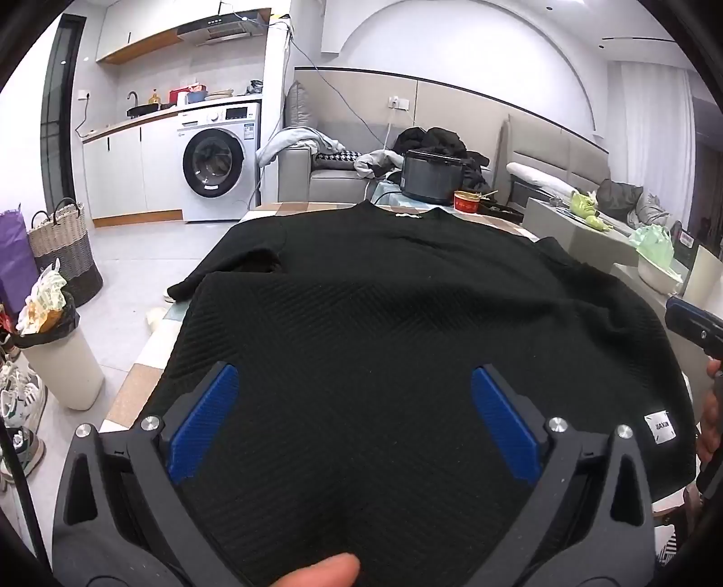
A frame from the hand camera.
Operator: How far is the surface at x=263, y=325 from me, looking through this camera?
Options: 10.3 in | 18.3 in
Robot: 10.3 in
Operator: The surface at x=236, y=73 vs the surface at x=308, y=330: is the first one farther from the camera?
Options: Yes | No
Robot: Yes
Operator: What distance is the surface at x=443, y=272 from the camera at?
Options: 9.1 in | 37.9 in | 77.2 in | 18.6 in
Robot: 18.6 in
Operator: Range to the surface at x=350, y=486?
Options: 3.2 in | 5.8 in | 1.8 in | 10.6 in
Robot: 5.8 in
